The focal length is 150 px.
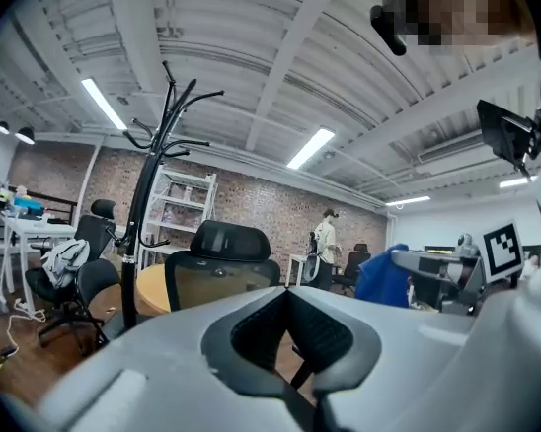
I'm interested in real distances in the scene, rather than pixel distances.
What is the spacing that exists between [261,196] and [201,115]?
78.22 inches

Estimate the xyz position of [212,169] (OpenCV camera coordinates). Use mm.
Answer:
(-1236, -987, 3008)

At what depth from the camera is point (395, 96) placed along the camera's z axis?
1147 millimetres

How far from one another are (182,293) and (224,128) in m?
2.92

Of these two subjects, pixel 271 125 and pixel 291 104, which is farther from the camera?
pixel 271 125

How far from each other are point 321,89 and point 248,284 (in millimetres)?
2176

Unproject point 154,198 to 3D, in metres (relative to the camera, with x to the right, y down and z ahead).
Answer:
(-1.988, -0.279, 2.227)

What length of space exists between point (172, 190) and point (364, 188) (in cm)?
459.4

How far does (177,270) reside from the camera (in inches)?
20.25

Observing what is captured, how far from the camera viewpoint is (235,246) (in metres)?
0.66

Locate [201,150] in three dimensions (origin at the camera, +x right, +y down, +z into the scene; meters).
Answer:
(-1.407, -1.317, 2.760)

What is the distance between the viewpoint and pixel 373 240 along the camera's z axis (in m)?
4.32

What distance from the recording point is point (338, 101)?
1550mm

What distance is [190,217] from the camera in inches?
110.73

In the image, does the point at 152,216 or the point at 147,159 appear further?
the point at 152,216

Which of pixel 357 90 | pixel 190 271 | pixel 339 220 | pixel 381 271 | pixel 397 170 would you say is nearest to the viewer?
pixel 381 271

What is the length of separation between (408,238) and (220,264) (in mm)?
5254

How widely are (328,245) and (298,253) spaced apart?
1326mm

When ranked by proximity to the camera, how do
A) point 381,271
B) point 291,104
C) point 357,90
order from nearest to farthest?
point 381,271, point 357,90, point 291,104

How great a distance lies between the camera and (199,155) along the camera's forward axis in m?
2.91

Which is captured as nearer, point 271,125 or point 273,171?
point 271,125

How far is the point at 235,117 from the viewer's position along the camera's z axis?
7.385 ft

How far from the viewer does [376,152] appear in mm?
2322
